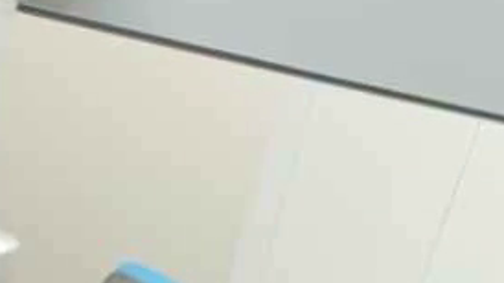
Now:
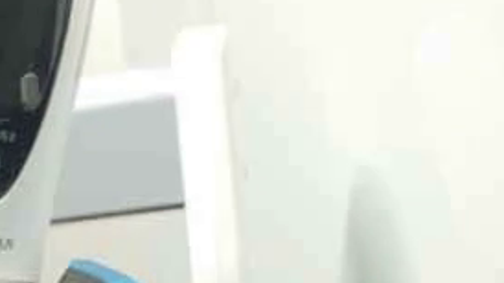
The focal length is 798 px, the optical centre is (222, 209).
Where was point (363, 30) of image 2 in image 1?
out of view
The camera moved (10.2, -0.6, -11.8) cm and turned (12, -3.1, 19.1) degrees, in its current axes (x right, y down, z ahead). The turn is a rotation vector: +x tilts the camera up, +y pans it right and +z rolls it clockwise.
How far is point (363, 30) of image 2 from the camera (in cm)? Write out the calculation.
Match in image 1: out of view, so can't triangulate
Estimated depth ~ 30.4 cm
